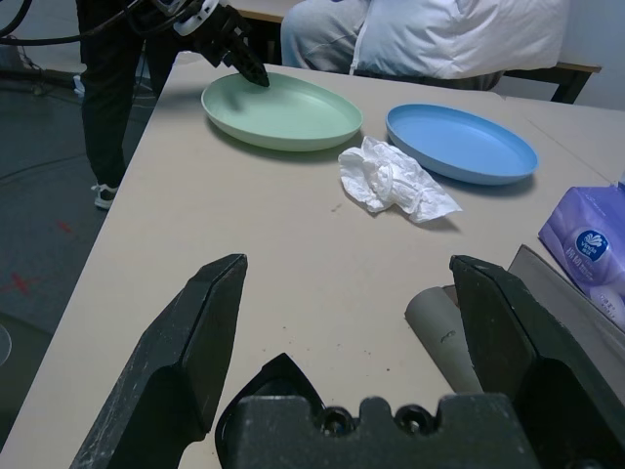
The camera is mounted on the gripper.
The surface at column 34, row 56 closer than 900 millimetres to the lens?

No.

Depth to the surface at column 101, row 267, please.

24.6 centimetres.

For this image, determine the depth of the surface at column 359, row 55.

85.3 centimetres.

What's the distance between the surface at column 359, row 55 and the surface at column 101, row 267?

78.1 centimetres.

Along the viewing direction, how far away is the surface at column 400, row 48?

77.9 centimetres.

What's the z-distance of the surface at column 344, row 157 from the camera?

36.3 centimetres.

